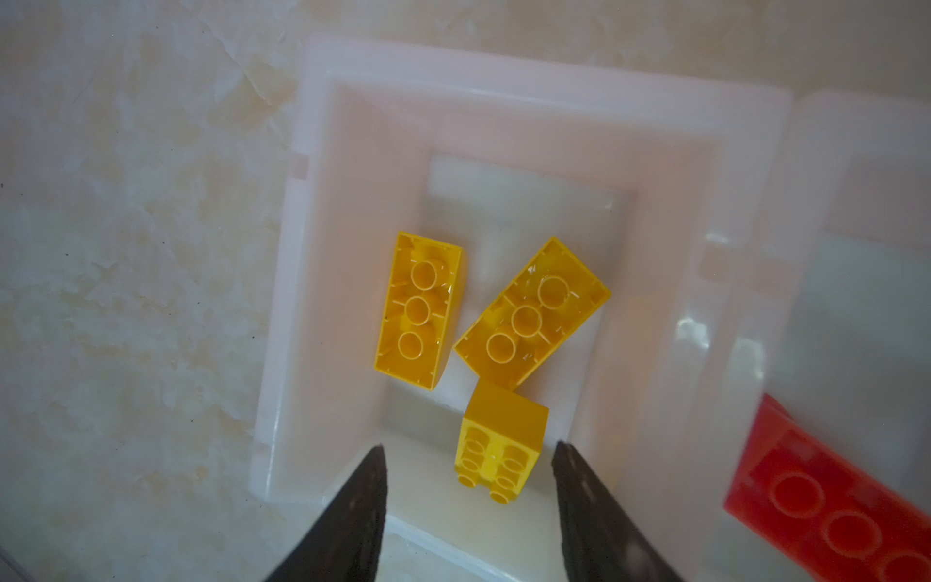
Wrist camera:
[request] Distance of the small yellow brick at <498, 449> from the gripper fingertips in millimeters? A rough figure will do.
[reply] 42 mm
